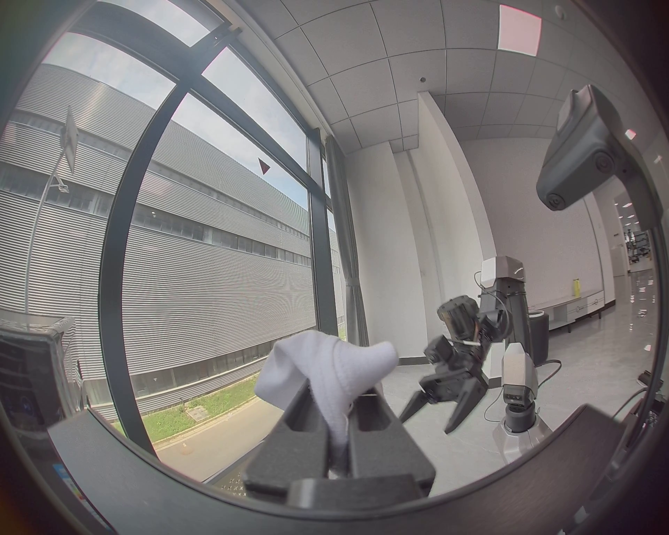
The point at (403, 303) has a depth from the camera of 187 centimeters.
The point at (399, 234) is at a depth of 196 centimeters.
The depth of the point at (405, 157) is 219 centimeters.
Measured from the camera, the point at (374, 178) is 212 centimeters away.
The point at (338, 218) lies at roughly 187 centimeters from the camera.
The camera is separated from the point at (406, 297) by 187 centimeters.
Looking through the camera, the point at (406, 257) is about 191 centimeters away.
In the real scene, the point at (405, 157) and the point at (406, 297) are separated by 192 centimeters, point to point.
